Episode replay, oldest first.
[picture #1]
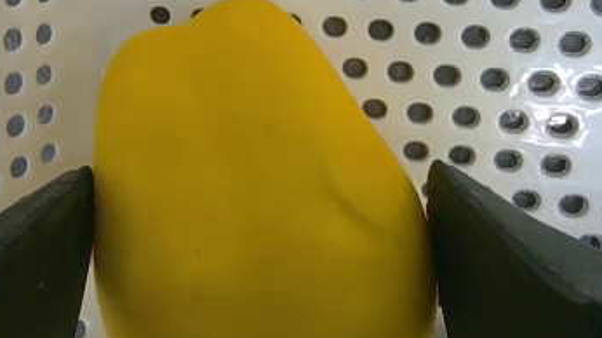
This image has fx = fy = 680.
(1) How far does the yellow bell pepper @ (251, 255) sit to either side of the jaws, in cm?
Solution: 0.2 cm left
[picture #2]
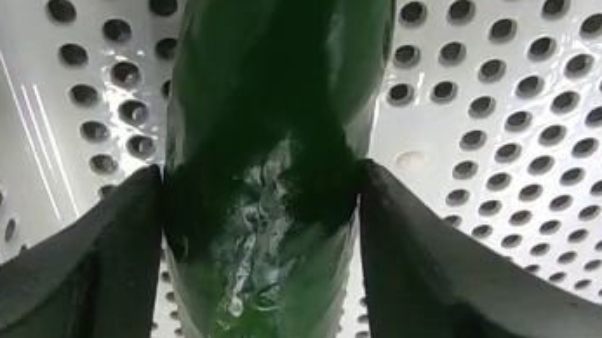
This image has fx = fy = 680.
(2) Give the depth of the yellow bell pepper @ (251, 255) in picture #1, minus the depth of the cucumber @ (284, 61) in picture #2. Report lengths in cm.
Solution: 2.5 cm
